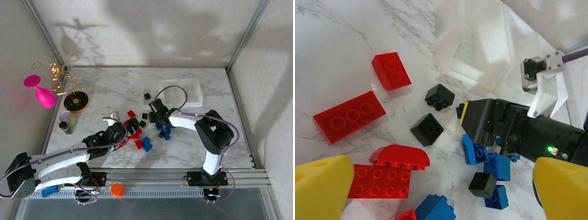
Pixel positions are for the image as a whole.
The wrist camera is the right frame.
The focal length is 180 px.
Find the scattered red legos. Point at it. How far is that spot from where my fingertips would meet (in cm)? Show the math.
Where the fingertips would meet: pixel (442, 165), depth ≈ 9.5 cm
Scattered red legos: pixel (347, 116), depth ≈ 18.4 cm
Ahead = object depth - fingertip depth = 18.4 - 9.5 = 8.9 cm
Right of the fingertips ≈ -9.7 cm
Down from the fingertips ≈ -2.2 cm
Distance = √(ahead² + right² + down²) = √(8.9² + (-9.7)² + (-2.2)²) = 13.3 cm
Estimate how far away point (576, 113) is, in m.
0.66
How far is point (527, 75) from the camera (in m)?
0.22
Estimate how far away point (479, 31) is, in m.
0.39
